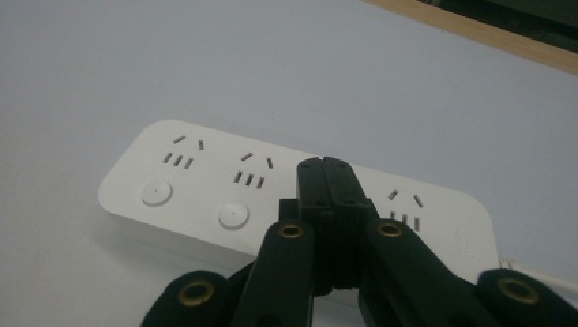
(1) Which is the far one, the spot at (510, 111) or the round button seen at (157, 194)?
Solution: The spot at (510, 111)
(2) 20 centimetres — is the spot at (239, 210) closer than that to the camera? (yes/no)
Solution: Yes
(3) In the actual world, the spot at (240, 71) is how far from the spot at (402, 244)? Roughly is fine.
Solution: 23 centimetres
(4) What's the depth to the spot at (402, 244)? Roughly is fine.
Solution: 7 centimetres
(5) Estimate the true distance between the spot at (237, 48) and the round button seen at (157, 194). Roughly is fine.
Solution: 18 centimetres
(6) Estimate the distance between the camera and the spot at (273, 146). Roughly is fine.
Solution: 17 centimetres
